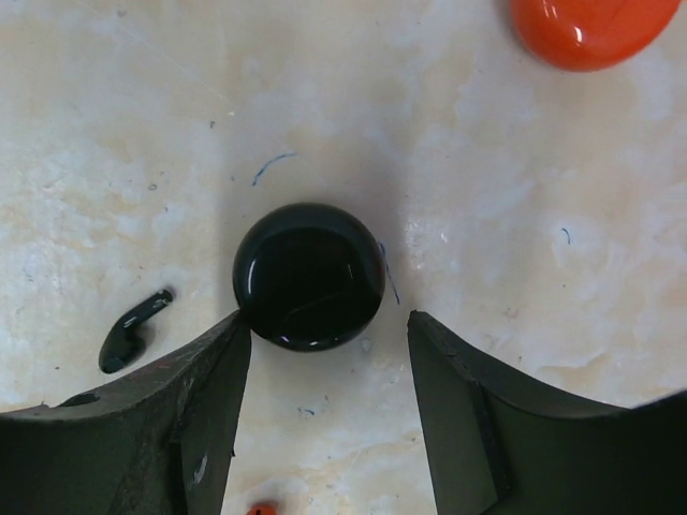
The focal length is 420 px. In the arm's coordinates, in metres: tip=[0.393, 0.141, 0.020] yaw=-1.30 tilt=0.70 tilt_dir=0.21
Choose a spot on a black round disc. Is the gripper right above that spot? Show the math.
Black round disc: at (308, 265)
Going straight down, the gripper lands at: (332, 318)
Offset right in the image: about -0.008 m
Offset up in the image: about 0.022 m
Image right, in the arm's axes = (cos(yaw), sin(yaw)) = (cos(-1.30), sin(-1.30)) = (0.267, -0.964)
Image up, in the arm's axes = (-sin(yaw), cos(yaw)) = (0.964, 0.267)
Move = offset right * image right + offset up * image up = -0.008 * (0.267, -0.964) + 0.022 * (0.964, 0.267) = (0.019, 0.014) m
New position = tip + move = (0.393, 0.141) + (0.019, 0.014) = (0.412, 0.155) m
Distance to move = sqrt(0.019^2 + 0.014^2) = 0.024 m
Lined up (within 0.02 m)? 0.024 >= 0.02, so no
